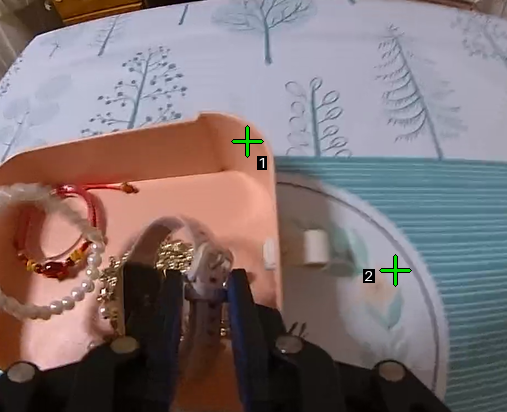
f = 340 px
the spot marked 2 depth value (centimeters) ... 16.3
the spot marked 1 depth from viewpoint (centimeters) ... 16.4
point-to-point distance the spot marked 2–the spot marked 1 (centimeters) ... 10.0
